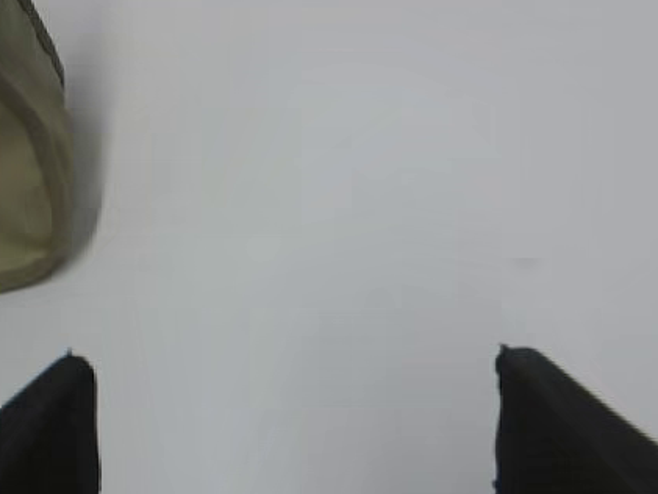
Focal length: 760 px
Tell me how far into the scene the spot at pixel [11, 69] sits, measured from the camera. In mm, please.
Roughly 376 mm
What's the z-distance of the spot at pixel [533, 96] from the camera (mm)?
Roughly 475 mm
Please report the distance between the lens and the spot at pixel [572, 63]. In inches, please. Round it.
Roughly 19 in
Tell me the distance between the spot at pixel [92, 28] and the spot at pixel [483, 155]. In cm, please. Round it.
Roughly 29 cm
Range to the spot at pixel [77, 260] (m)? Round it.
Roughly 0.43 m
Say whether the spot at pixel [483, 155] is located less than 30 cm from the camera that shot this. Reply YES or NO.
NO
